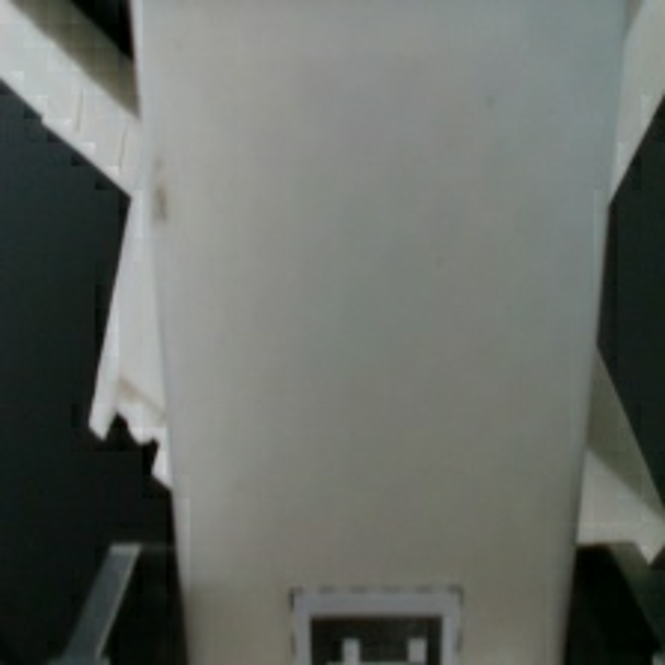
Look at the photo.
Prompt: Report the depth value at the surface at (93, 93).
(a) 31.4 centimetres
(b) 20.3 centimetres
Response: (b)

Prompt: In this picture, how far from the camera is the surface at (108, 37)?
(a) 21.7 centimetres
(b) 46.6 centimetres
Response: (a)

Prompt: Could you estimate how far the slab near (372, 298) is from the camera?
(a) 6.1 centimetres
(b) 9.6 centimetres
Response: (a)

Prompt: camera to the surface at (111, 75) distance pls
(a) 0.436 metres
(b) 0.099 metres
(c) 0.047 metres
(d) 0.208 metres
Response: (d)

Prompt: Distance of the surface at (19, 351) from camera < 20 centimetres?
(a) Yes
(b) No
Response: (b)

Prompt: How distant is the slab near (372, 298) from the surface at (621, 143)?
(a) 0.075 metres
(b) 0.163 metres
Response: (b)

